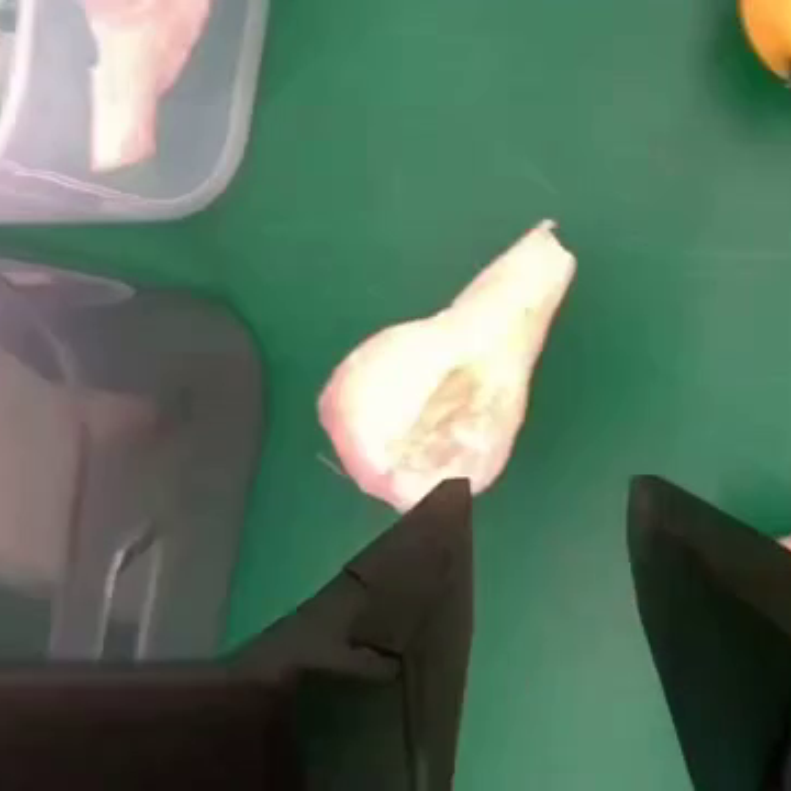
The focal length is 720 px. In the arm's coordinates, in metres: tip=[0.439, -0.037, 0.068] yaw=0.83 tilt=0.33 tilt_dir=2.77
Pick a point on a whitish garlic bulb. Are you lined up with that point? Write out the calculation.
Whitish garlic bulb: at (438, 400)
Going straight down, the gripper lands at: (546, 455)
Error right in the image ≈ -0.022 m
Error up in the image ≈ 0.015 m
Image right, in the arm's axes = (cos(yaw), sin(yaw)) = (cos(0.83), sin(0.83)) = (0.675, 0.738)
Image up, in the arm's axes = (-sin(yaw), cos(yaw)) = (-0.738, 0.675)
Move = error right · image right + error up · image up = -0.022 · (0.675, 0.738) + 0.015 · (-0.738, 0.675) = (-0.026, -0.006) m
New position = tip + move = (0.439, -0.037) + (-0.026, -0.006) = (0.413, -0.043) m
Distance to move = √((-0.026)² + (-0.006)²) = 0.027 m
Lined up (within 0.02 m)? 0.027 ≥ 0.02, so no
